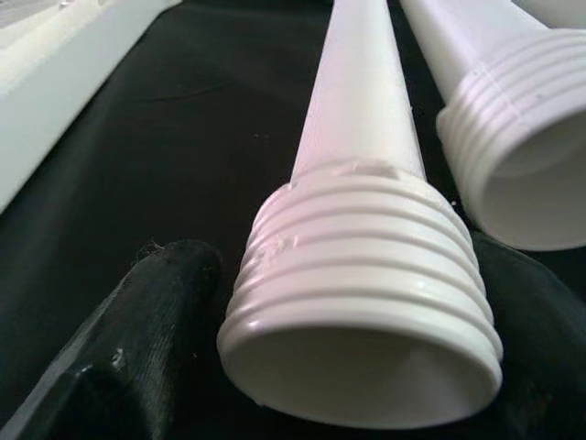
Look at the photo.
Q1. The spot at <101, 308> is less than 40 mm from camera, true? Return a boolean.
A1. false

Q2. the depth at the spot at <310, 218>?
A2. 64 mm

Q3. How far is the spot at <417, 390> from where the picture was taken?
A3. 68 mm

Q4. Measure the spot at <310, 218> to the spot at <101, 308>, straight line.
A4. 40 mm

Q5. How far from the spot at <378, 225> is the spot at <271, 228>?
A5. 21 mm

